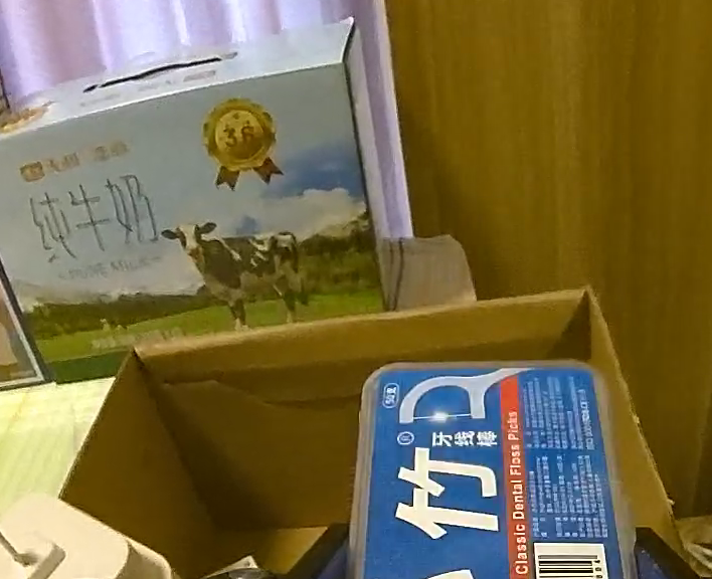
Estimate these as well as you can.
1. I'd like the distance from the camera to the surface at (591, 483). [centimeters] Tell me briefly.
Along the camera's viewing axis, the surface at (591, 483) is 12.6 centimeters out.
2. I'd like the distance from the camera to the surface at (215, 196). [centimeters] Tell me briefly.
The range from the camera to the surface at (215, 196) is 48.0 centimeters.
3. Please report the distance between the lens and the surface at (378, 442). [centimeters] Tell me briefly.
Seen from the camera, the surface at (378, 442) lies at a depth of 13.9 centimeters.
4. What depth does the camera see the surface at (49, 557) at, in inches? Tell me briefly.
From the lens, the surface at (49, 557) is about 6.4 inches away.
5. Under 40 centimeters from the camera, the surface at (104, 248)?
No.
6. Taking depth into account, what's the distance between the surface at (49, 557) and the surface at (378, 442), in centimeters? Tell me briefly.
The straight-line distance between the surface at (49, 557) and the surface at (378, 442) is 8.9 centimeters.
